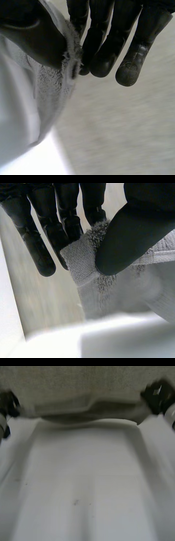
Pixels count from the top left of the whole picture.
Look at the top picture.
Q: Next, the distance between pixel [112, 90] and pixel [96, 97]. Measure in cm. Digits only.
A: 6.3
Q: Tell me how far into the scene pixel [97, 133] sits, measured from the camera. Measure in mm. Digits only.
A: 542
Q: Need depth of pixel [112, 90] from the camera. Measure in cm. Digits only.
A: 54.0
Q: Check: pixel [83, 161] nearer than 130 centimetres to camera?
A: Yes.
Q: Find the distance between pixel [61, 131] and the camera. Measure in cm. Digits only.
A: 57.5
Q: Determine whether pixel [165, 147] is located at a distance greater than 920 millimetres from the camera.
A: No.
